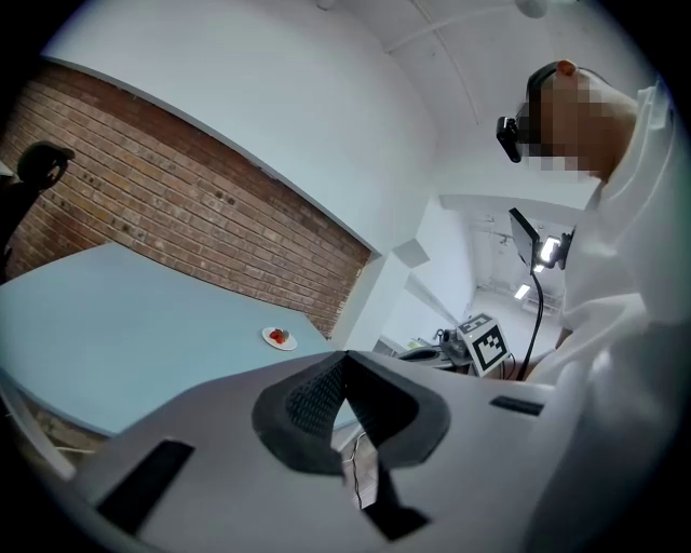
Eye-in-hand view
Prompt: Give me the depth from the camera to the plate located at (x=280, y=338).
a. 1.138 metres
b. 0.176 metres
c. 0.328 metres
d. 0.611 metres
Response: d

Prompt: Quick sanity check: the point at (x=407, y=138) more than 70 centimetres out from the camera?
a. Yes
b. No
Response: a

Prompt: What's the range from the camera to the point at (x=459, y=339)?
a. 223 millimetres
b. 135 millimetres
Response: a

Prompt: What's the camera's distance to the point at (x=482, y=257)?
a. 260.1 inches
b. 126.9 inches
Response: b

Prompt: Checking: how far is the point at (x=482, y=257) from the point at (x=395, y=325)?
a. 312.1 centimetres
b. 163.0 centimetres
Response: a

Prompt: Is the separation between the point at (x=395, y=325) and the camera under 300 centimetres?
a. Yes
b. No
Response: a

